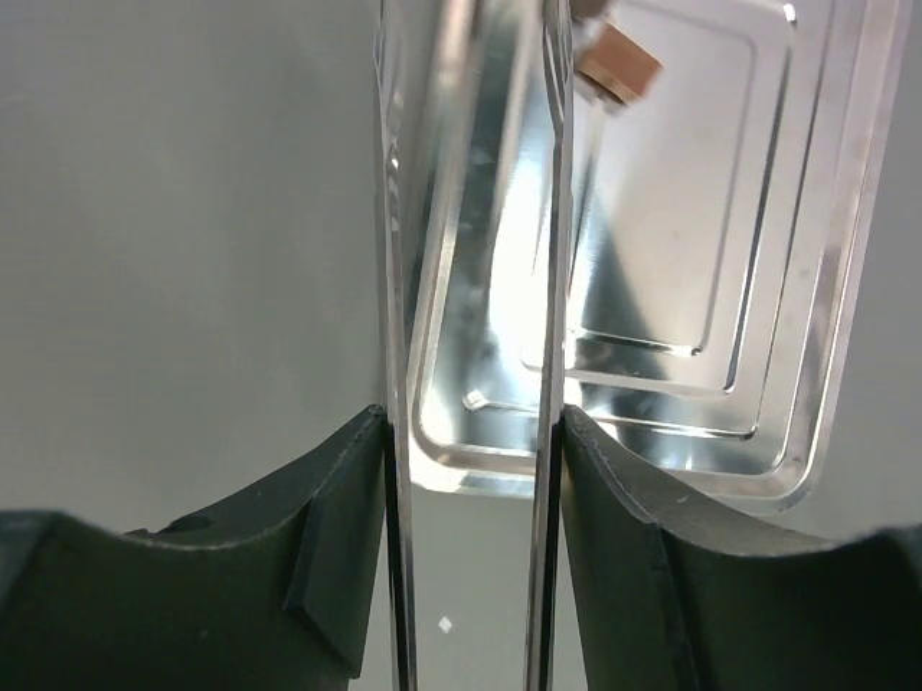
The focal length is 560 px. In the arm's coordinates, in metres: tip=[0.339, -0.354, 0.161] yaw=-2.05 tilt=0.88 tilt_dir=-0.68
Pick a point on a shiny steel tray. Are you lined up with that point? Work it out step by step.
Shiny steel tray: at (725, 187)
Going straight down, the gripper lands at: (410, 379)
Offset right in the picture ≈ 0.175 m
Offset up in the picture ≈ 0.105 m
Picture right, in the arm's axes = (cos(yaw), sin(yaw)) = (cos(-2.05), sin(-2.05)) = (-0.461, -0.887)
Picture up, in the arm's axes = (-sin(yaw), cos(yaw)) = (0.887, -0.461)
Move = offset right · picture right + offset up · picture up = 0.175 · (-0.461, -0.887) + 0.105 · (0.887, -0.461) = (0.012, -0.204) m
Target = tip + move = (0.339, -0.354) + (0.012, -0.204) = (0.351, -0.558) m
Length of the move = √(0.012² + (-0.204)²) = 0.204 m
Lined up (within 0.02 m)? 0.204 ≥ 0.02, so no
